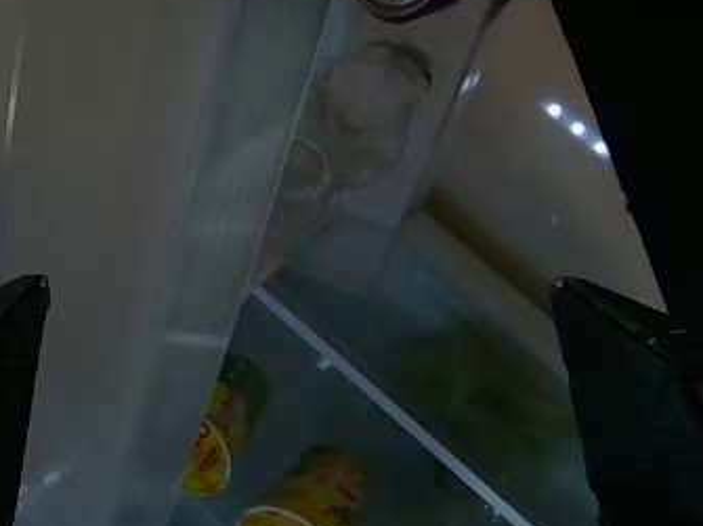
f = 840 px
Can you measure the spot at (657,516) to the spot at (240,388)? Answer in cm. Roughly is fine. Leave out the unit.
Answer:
57
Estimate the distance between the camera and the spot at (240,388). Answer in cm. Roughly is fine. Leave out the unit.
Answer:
64
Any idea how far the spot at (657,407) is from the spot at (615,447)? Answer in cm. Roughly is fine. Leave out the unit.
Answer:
1
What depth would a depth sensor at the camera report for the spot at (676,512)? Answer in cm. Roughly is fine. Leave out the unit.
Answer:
9
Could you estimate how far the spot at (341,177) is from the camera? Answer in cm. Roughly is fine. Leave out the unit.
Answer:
51
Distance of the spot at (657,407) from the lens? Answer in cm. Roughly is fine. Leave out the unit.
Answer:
9
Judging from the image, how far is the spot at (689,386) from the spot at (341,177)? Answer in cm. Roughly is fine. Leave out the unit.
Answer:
43
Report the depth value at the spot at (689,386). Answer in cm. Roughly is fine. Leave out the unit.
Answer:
8
